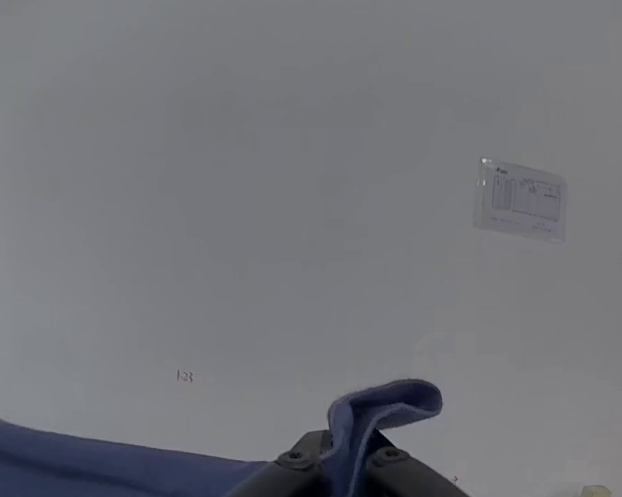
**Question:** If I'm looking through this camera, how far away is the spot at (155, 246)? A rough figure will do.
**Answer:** 0.85 m.

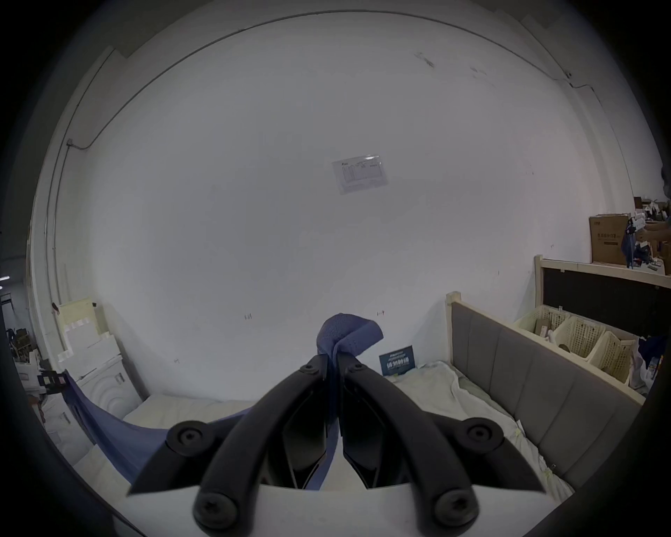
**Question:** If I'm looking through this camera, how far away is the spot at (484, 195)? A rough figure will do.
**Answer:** 0.84 m.

